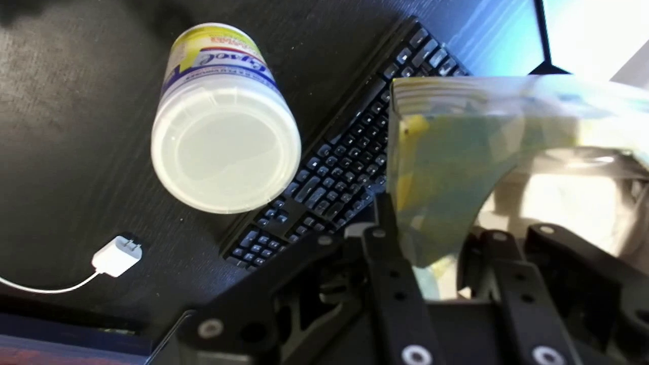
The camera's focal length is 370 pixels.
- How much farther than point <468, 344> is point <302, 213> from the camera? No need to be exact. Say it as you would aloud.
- Four hundred seventy-one millimetres
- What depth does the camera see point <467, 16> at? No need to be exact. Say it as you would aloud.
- Four hundred ninety-three millimetres
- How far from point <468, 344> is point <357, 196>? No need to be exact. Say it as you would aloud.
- Four hundred seventy millimetres
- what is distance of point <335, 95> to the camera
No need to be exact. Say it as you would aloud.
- Four hundred ninety-eight millimetres
